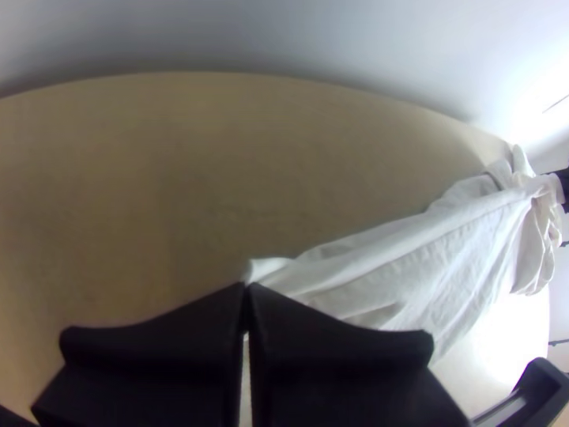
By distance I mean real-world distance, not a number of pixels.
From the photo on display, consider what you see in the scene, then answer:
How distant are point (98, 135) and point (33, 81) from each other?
228 mm

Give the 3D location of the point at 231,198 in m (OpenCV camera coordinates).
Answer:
(-0.039, -0.011, 0.203)

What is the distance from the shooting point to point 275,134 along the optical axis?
9.28 inches

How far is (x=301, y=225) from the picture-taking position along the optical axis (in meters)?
0.219

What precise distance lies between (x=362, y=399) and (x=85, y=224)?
0.194 metres

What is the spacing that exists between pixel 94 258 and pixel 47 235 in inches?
1.69

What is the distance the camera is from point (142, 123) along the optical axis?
0.191 metres

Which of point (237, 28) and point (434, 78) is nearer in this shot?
point (237, 28)

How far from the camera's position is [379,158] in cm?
28.1

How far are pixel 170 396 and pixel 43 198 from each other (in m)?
0.198

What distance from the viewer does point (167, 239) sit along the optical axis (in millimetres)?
176

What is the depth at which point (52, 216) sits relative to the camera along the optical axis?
0.472 ft

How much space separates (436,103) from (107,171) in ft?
2.257

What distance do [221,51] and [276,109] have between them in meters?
0.166

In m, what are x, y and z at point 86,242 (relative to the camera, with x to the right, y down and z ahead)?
(-0.135, 0.020, 0.151)

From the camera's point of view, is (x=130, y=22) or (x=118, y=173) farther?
(x=130, y=22)

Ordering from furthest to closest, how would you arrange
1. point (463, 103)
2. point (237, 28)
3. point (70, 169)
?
point (463, 103)
point (237, 28)
point (70, 169)

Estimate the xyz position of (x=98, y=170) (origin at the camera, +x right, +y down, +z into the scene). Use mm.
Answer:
(-137, -34, 167)

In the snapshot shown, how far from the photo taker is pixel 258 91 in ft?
0.804

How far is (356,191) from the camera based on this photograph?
25.2cm

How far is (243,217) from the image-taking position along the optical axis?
0.202m

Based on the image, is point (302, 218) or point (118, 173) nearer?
point (118, 173)

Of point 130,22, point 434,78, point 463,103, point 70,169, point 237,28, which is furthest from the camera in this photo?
point 463,103
